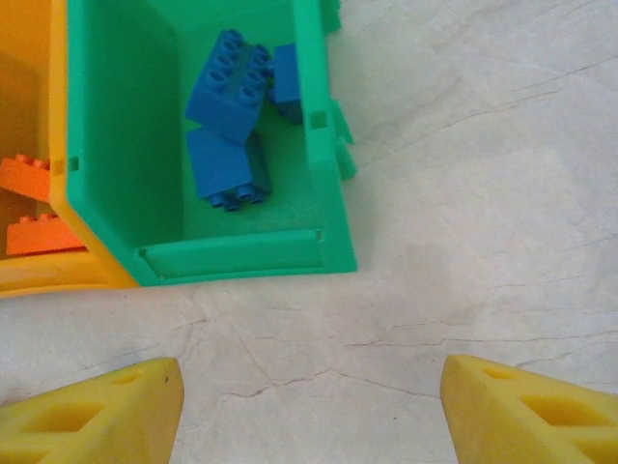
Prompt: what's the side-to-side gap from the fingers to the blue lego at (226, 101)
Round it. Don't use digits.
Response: four centimetres to the left

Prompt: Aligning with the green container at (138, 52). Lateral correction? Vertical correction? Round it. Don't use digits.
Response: nine centimetres to the left and seven centimetres up

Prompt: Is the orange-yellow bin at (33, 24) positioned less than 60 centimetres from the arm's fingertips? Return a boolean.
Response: true

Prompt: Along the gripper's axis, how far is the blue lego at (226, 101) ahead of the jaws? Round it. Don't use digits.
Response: twelve centimetres

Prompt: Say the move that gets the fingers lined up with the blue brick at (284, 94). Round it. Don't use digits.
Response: one centimetre to the left and five centimetres up

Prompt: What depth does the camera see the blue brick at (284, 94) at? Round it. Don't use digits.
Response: nineteen centimetres

